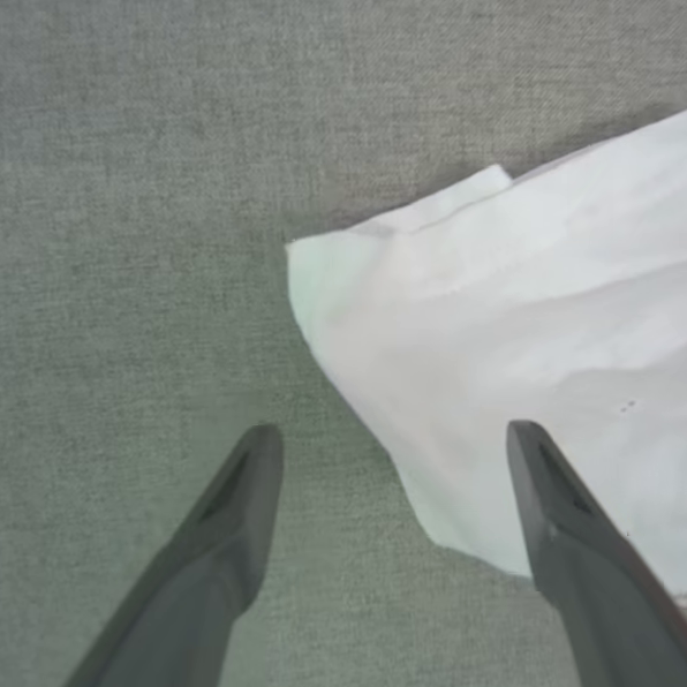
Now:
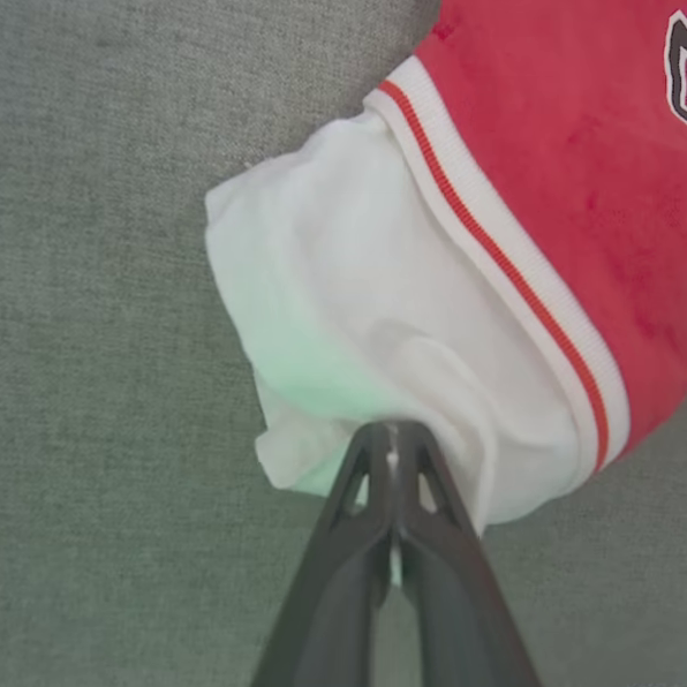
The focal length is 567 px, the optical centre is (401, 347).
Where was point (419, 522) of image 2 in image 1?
on the gripper
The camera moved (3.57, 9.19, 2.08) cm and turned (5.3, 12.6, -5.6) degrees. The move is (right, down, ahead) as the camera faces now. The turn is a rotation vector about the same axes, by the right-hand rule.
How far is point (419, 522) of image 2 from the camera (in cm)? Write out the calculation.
Same point in image 1: it moves with the camera, so can't triangulate
Estimated depth ≈ 7.2 cm
